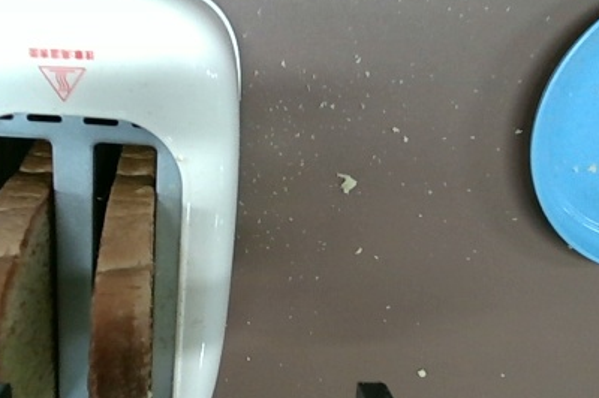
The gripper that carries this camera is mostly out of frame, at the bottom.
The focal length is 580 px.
What left/right and up/down correction puts the bread at x=120, y=352 dead ahead of the jaws? Tell me briefly. Answer: Just 2.0 cm left and 0.8 cm up.
find the forward offset of the bread at x=120, y=352 from the fingertips along the approach axis
Tell me briefly. Answer: The bread at x=120, y=352: 0.9 cm.
